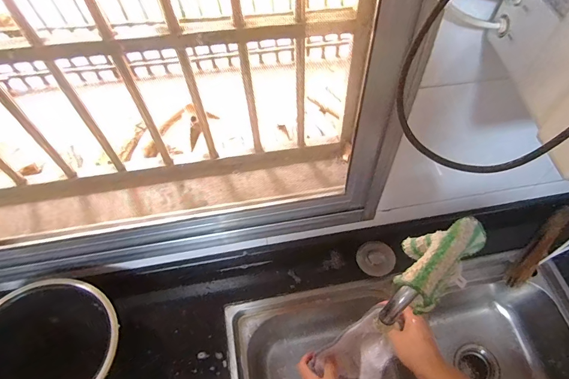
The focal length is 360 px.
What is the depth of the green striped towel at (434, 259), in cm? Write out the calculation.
Edges: (484, 231), (410, 306)
Physical size: about 13.3 cm
Apparent size = sqrt((484 - 410)^2 + (306 - 231)^2) = 105 px
Distance from the camera = focal length * physical size / apparent size = 360 * 13.3 / 105 = 45.6 cm
